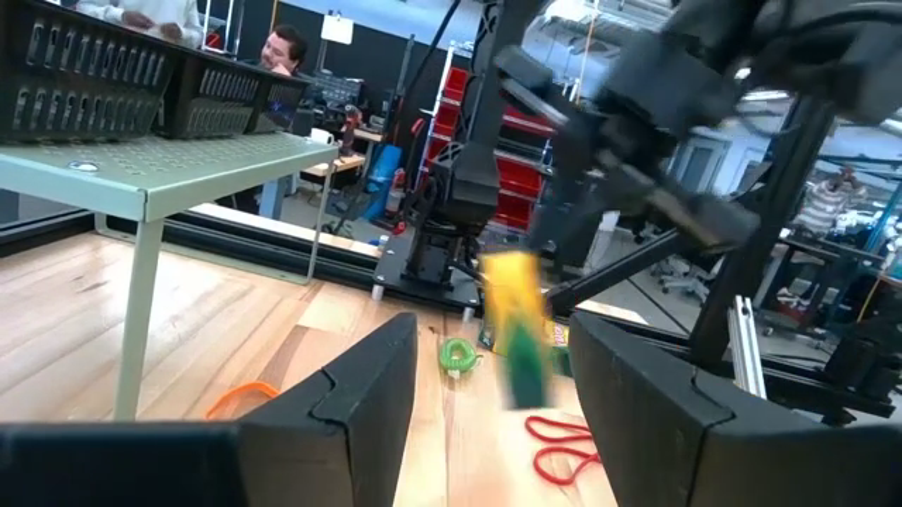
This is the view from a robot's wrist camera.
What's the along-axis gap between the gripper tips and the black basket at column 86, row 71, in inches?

4.1

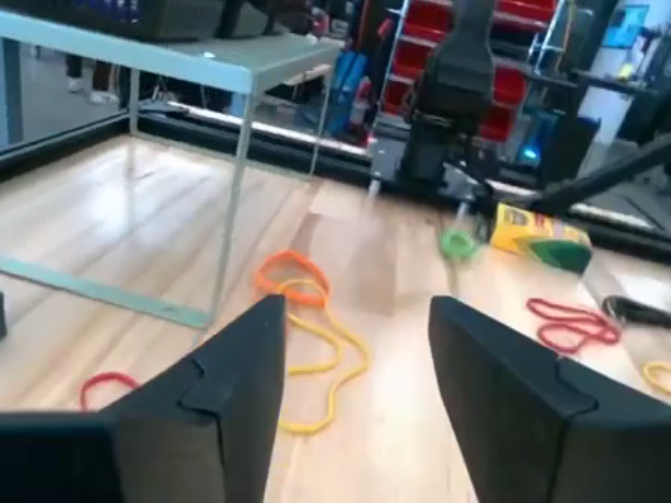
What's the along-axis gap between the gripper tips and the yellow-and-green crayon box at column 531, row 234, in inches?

14.6

